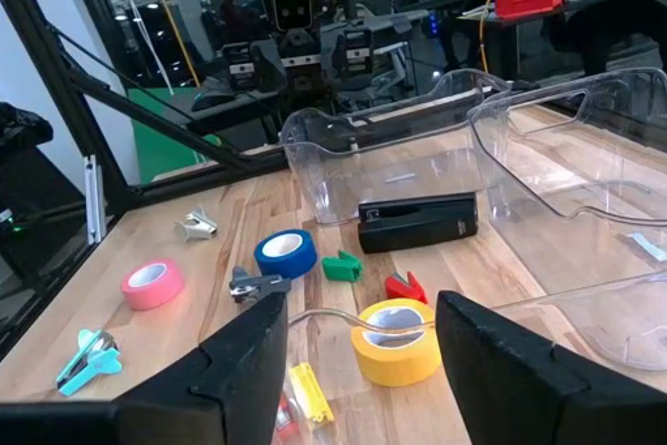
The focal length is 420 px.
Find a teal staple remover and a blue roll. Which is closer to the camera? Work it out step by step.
Teal staple remover: at (94, 360), depth ≈ 35.5 cm
Blue roll: at (286, 252), depth ≈ 43.8 cm
Compare the depths: 35.5 < 43.8
Closer to the camera: teal staple remover
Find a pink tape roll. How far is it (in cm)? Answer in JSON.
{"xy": [153, 285], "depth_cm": 43.2}
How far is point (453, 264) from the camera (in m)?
0.374
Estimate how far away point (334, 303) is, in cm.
36.8
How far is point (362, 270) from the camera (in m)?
0.400
